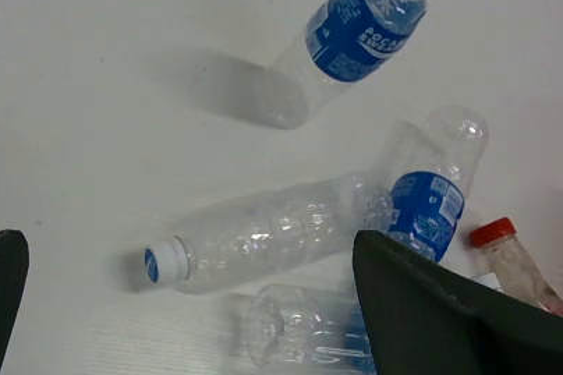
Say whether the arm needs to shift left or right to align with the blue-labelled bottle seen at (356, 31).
right
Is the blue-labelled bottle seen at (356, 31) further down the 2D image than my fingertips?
no
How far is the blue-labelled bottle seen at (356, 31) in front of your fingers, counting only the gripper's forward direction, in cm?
~23.7 centimeters
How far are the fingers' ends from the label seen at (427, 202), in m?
~0.364 meters
